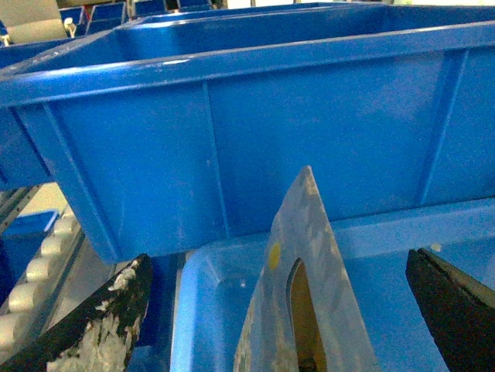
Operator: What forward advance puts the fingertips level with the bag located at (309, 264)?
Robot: 0.012 m more.
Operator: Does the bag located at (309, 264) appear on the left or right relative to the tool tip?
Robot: The answer is right.
